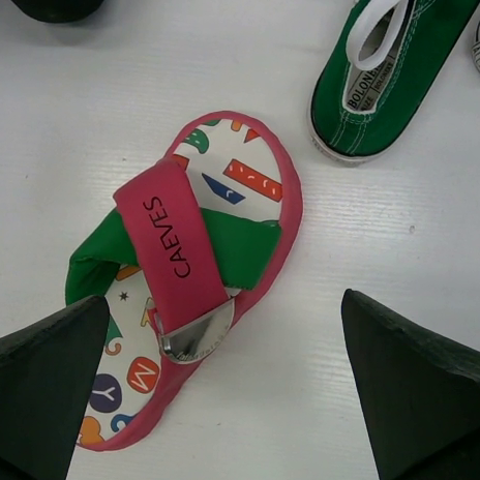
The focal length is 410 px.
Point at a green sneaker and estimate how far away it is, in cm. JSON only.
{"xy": [356, 122], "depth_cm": 22.3}
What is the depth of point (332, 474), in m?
0.301
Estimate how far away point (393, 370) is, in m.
0.100
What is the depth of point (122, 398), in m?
0.271
